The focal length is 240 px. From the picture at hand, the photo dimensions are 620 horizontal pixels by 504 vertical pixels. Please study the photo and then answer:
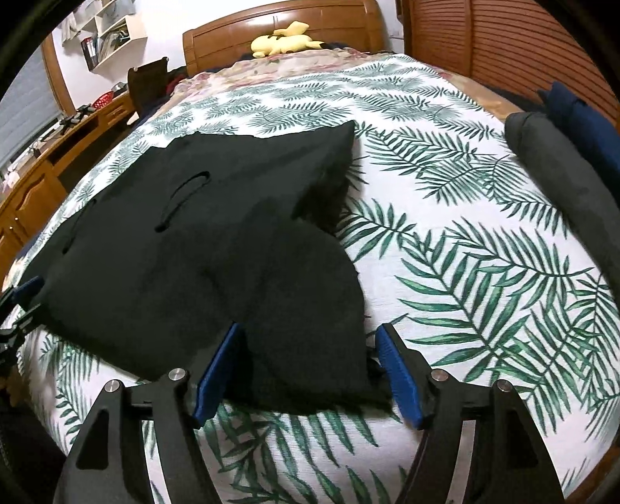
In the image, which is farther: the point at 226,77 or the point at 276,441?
the point at 226,77

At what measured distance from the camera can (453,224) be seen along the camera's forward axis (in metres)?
0.18

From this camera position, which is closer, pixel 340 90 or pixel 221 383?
pixel 221 383

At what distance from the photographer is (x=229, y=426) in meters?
0.10

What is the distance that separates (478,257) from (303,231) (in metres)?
0.13

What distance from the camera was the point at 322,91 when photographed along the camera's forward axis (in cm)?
51.1

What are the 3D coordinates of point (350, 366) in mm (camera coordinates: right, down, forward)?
(18, 51, 102)

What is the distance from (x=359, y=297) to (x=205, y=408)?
8.8 centimetres

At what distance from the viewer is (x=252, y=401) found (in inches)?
4.03

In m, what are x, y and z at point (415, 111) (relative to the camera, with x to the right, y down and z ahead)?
(0.185, -0.251, 0.354)

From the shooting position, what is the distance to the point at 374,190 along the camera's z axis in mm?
226

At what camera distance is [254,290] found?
0.409 feet

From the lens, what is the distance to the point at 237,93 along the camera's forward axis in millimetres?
707

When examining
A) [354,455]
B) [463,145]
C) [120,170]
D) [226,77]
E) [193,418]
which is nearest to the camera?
[193,418]

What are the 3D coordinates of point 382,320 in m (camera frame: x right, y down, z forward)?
(0.042, 0.039, 0.133)

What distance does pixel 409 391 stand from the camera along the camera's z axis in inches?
2.70

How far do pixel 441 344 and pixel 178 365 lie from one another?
0.14 metres

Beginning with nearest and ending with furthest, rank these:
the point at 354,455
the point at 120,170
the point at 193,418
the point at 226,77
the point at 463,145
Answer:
the point at 193,418 < the point at 354,455 < the point at 463,145 < the point at 120,170 < the point at 226,77

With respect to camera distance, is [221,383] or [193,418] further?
[221,383]

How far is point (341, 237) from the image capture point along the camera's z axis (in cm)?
19.0

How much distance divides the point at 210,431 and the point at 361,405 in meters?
0.08

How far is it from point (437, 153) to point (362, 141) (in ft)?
0.32

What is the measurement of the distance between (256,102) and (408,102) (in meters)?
0.37
